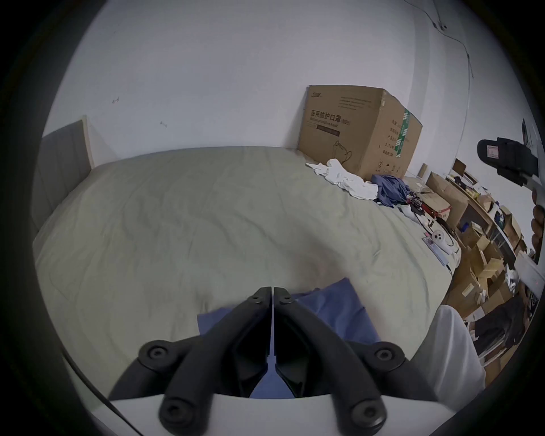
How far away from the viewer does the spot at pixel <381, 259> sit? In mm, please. 342 millimeters from the camera.
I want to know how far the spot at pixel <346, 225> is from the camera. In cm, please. Maybe 43.7 centimeters.
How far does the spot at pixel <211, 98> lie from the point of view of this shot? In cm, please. Looks like 73.5 centimeters.
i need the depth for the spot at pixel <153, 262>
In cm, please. It's 24.5 centimeters away.
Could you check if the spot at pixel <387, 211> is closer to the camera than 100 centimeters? Yes
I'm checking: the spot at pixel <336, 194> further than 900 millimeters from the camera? No
